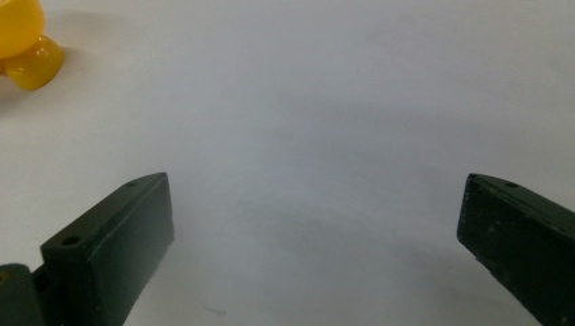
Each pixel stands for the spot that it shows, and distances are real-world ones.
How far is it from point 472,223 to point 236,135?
0.120 metres

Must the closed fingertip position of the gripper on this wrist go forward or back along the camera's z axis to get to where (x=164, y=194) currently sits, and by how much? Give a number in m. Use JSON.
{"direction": "back", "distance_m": 0.023}

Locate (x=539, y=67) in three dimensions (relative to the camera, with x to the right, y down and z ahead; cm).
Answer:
(13.8, -5.2, 16.0)

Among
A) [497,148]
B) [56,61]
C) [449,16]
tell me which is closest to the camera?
[497,148]

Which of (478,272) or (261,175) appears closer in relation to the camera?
(478,272)

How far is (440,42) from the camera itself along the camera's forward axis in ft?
0.592

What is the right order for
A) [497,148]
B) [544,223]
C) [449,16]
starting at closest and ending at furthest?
1. [544,223]
2. [497,148]
3. [449,16]

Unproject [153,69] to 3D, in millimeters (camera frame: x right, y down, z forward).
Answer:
(-95, -66, 209)

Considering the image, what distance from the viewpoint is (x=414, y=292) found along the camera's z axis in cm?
11.2

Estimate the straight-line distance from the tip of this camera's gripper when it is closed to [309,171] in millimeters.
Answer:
34

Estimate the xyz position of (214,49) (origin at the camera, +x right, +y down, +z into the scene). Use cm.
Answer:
(-5.2, -8.1, 21.0)

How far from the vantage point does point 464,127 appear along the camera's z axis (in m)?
0.147

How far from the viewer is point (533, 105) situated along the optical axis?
0.485 feet

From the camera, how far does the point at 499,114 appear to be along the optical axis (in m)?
0.147

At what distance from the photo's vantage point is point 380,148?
14.7 cm

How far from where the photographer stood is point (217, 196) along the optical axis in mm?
146

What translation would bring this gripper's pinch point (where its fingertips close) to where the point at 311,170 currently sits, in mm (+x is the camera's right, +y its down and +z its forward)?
(3, -3, 34)

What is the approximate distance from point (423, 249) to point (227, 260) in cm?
8.3

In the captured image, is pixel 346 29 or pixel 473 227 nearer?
pixel 473 227

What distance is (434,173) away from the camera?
0.136 m

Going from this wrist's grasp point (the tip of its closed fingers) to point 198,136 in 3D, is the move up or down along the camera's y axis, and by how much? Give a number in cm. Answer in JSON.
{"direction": "up", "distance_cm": 2.2}

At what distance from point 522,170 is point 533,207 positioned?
0.258ft

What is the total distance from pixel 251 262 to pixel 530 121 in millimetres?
150

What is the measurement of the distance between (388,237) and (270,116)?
9.0cm

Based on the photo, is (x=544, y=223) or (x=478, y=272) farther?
(x=478, y=272)

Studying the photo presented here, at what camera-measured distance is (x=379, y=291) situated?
114 millimetres

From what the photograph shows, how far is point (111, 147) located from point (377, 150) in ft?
0.498
